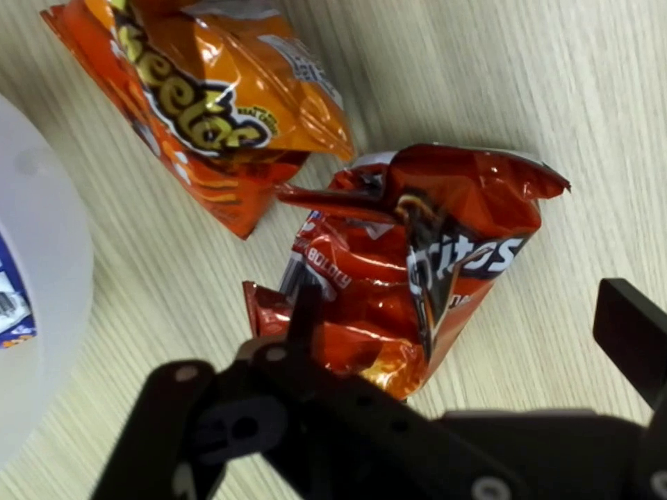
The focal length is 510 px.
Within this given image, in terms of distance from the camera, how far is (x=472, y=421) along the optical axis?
90 mm

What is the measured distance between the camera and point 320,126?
169 mm

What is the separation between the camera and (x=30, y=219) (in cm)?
17.4

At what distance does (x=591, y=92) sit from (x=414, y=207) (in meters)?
0.104

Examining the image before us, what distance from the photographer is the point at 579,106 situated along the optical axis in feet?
0.667

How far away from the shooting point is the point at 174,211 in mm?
250

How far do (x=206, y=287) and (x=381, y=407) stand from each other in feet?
0.631

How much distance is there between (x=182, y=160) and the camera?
0.196m

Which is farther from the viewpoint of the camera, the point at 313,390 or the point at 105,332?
the point at 105,332

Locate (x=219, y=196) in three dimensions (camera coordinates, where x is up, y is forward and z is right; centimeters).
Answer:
(2.1, 20.0, -4.4)

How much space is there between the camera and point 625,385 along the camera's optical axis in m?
0.255

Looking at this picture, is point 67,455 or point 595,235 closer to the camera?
point 595,235

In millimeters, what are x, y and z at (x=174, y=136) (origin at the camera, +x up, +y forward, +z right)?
(36, 163, -50)

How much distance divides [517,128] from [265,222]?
0.400 ft

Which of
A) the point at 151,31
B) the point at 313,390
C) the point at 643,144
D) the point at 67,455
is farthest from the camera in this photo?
the point at 67,455

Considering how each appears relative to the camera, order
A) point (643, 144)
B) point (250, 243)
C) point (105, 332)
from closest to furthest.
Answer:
point (643, 144) → point (250, 243) → point (105, 332)

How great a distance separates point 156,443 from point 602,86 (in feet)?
0.667

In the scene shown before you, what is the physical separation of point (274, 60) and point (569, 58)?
0.388 ft

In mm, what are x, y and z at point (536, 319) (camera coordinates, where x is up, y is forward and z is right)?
(-35, 247, 101)

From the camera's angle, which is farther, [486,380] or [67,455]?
[67,455]

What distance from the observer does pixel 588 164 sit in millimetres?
212

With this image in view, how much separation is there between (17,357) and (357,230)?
187 mm

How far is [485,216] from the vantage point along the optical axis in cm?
17.9
